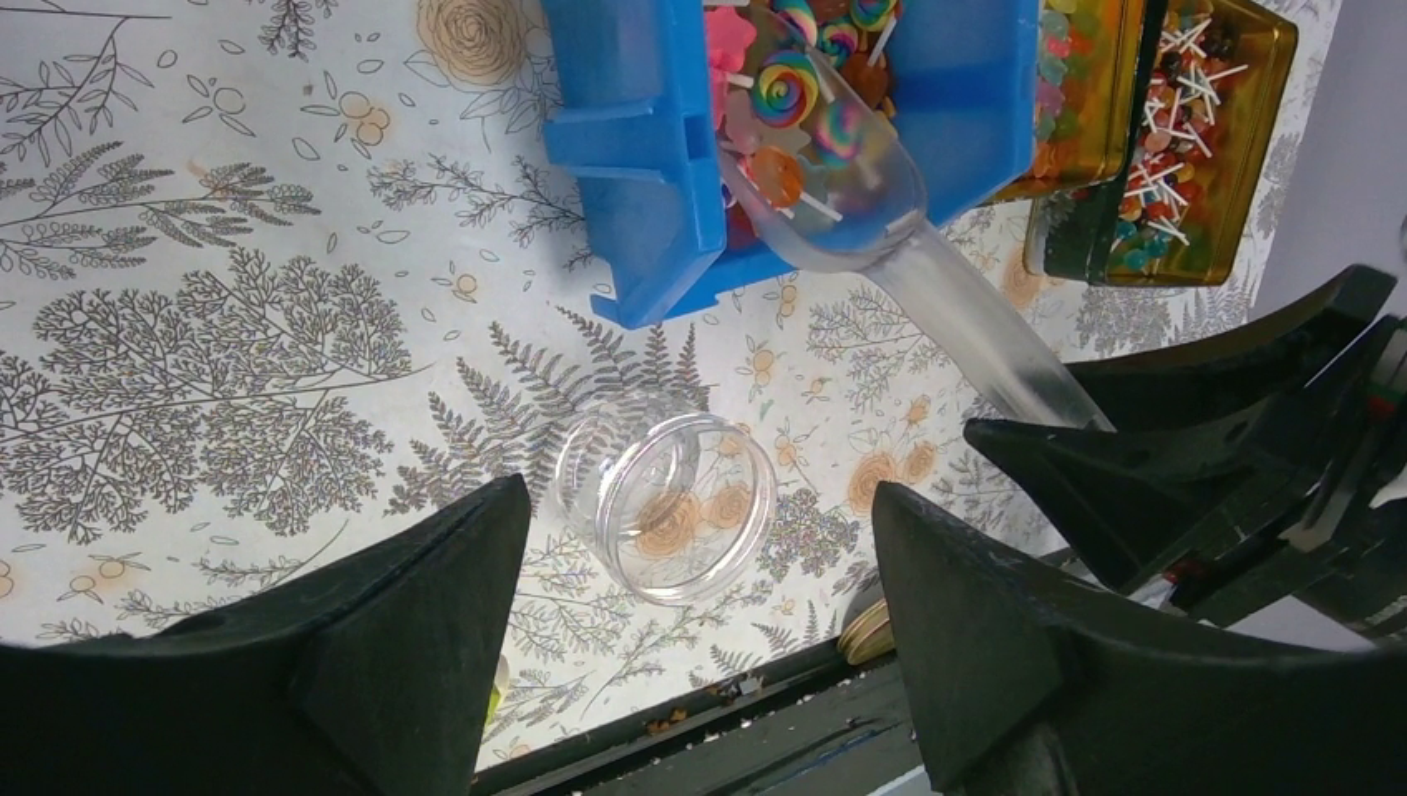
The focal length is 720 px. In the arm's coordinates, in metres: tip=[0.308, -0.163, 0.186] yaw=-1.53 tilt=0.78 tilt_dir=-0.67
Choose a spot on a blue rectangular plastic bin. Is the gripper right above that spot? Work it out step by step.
Blue rectangular plastic bin: at (628, 133)
Going straight down, the gripper lands at: (467, 342)
Error right in the picture ≈ 0.032 m
Error up in the picture ≈ 0.077 m
Picture right, in the arm's axes = (cos(yaw), sin(yaw)) = (cos(-1.53), sin(-1.53)) = (0.041, -0.999)
Picture up, in the arm's axes = (-sin(yaw), cos(yaw)) = (0.999, 0.041)
Move = error right × picture right + error up × picture up = 0.032 × (0.041, -0.999) + 0.077 × (0.999, 0.041) = (0.078, -0.029) m
New position = tip + move = (0.308, -0.163) + (0.078, -0.029) = (0.386, -0.192) m
Length of the move = √(0.078² + (-0.029)²) = 0.083 m
Lined up (within 0.02 m)? 0.083 ≥ 0.02, so no
